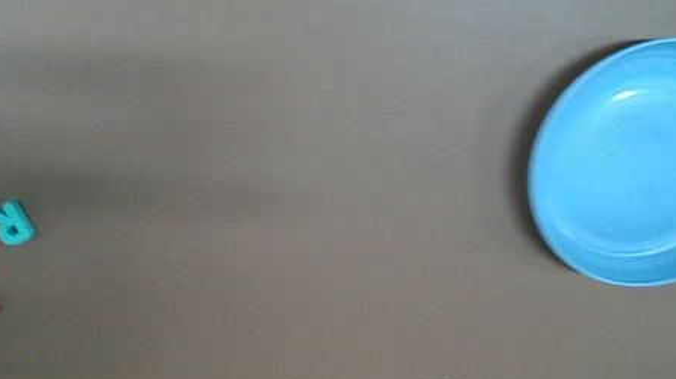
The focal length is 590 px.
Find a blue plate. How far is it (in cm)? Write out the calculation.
Position in the image: (650, 169)
Endpoints: (648, 41), (648, 284)
Size in pixels = 284 - 41 = 243 px
True size ≈ 19.6 cm
Depth = focal length × true size / size in pixels = 590 × 19.6 / 243 = 47.6 cm
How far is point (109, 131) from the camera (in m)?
0.46
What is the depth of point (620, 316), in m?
0.51
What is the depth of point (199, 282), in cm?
49.5
